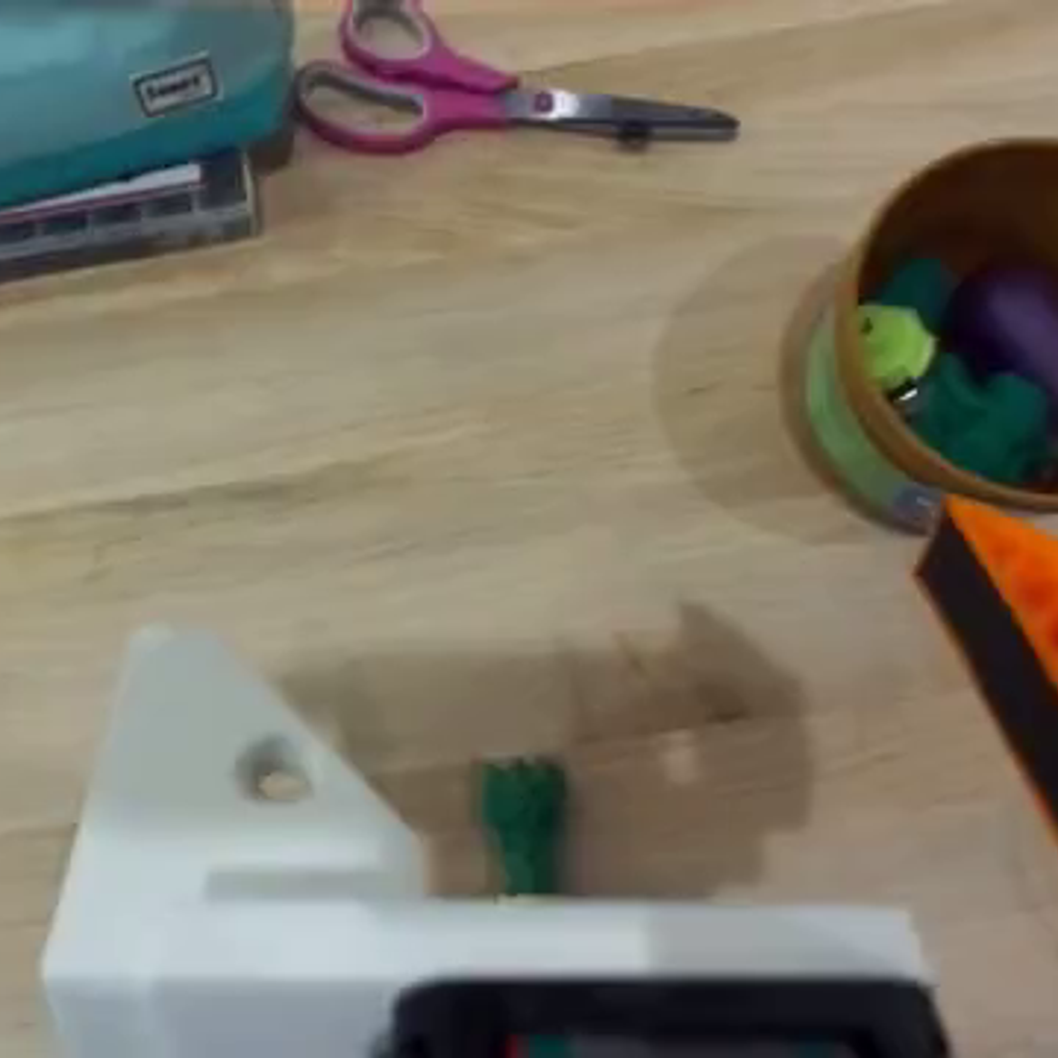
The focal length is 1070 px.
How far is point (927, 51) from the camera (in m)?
0.561
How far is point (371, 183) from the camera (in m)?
0.551
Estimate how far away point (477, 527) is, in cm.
49.3
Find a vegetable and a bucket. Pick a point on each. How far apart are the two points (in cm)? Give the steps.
Vegetable: at (518, 824), depth ≈ 43.9 cm
Bucket: at (1027, 327), depth ≈ 45.7 cm
Offset across the image ≈ 30.1 cm
Depth offset = 45.7 − 43.9 = 1.8 cm
Distance = √(offset across the image² + depth offset²) = √(30.1² + 1.8²) = 30.2 cm
